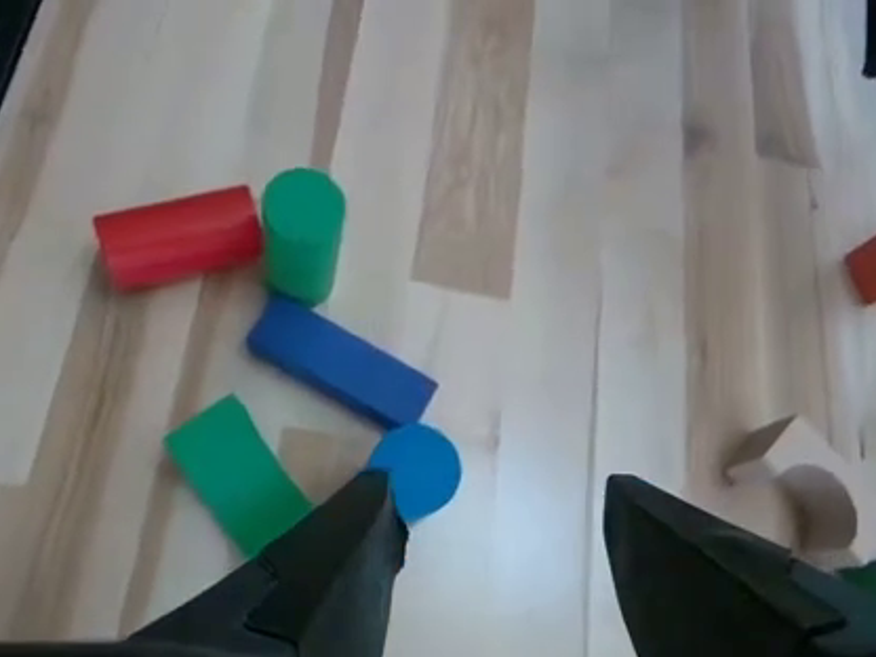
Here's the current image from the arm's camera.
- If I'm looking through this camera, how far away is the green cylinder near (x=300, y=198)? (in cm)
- About 24.1cm.
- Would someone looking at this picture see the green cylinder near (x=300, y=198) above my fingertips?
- Yes.
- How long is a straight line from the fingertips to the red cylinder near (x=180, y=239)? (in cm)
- About 20.1cm.
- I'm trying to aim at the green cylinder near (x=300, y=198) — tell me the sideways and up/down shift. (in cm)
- 6.0cm to the left and 3.1cm up.
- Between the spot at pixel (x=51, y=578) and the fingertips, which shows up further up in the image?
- The fingertips.
